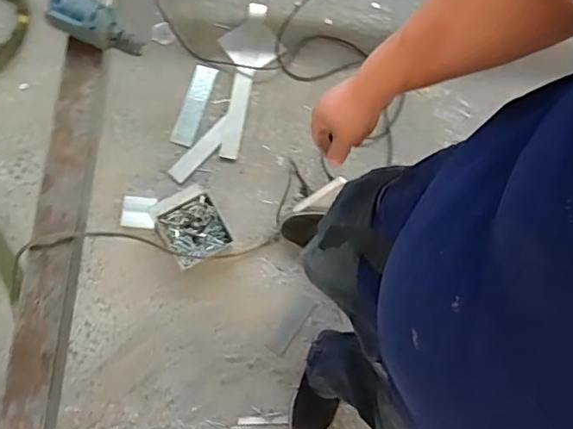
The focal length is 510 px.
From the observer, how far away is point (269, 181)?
142.7cm

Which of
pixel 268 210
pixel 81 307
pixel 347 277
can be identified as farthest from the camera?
pixel 268 210

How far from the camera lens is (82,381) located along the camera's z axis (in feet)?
4.074

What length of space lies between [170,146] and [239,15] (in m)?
0.478

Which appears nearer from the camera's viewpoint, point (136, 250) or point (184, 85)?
point (136, 250)

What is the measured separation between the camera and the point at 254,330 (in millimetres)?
1346

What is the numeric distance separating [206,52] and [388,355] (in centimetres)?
124.7

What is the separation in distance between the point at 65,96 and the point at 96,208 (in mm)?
453

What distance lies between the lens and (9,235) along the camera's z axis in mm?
1277

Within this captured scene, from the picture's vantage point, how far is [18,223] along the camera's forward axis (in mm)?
1298

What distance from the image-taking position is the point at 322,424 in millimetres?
1287

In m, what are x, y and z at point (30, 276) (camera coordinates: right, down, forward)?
(-0.452, 0.110, 0.857)

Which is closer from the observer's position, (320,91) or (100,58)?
(100,58)

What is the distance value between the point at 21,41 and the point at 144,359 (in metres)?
0.991

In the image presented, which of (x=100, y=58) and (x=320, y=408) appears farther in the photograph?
(x=320, y=408)

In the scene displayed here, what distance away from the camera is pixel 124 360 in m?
1.272

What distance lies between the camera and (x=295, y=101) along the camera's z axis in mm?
1487

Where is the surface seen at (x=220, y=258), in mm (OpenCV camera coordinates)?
(-176, 115, 1340)

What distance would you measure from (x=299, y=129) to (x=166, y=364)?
73.6 cm

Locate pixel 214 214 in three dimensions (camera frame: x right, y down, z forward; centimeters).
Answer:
(-19.1, -0.2, 132.6)

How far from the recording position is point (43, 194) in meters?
0.889

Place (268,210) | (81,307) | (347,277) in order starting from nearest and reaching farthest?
(347,277)
(81,307)
(268,210)

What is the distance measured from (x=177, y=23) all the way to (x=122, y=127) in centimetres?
36.6
